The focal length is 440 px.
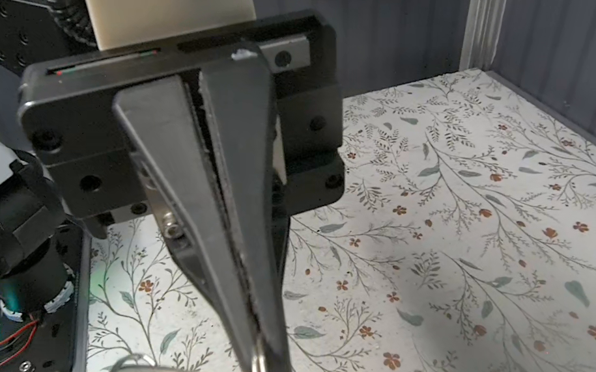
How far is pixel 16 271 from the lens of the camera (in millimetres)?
427

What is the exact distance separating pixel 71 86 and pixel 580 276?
0.509 m

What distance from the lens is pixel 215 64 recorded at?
5.27 inches

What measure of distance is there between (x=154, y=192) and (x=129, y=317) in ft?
1.212

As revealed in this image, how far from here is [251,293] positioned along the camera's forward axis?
0.102m

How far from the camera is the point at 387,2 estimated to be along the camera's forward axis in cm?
75.4

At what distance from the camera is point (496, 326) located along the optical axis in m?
0.423

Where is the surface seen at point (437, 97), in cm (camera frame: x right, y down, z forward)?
(24.7, -14.8, 76.4)

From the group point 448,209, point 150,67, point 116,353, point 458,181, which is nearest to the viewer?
point 150,67

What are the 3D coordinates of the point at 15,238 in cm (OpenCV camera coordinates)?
(-24.8, 4.3, 39.7)

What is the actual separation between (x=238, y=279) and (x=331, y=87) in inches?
3.47

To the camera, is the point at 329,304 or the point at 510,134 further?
the point at 510,134

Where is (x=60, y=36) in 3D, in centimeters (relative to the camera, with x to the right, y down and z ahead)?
(-11.2, -6.7, 21.1)

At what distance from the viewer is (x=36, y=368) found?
420 mm

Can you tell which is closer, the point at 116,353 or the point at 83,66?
the point at 83,66

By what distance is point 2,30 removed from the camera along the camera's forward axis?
22.7 cm

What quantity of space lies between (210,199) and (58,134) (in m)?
0.055

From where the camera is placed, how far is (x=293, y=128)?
16.9 centimetres

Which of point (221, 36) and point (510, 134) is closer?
point (221, 36)

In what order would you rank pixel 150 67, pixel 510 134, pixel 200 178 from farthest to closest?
pixel 510 134 > pixel 150 67 > pixel 200 178

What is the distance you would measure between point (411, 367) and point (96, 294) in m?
0.338

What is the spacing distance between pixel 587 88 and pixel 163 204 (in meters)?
0.742

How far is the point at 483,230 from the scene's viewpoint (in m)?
0.520
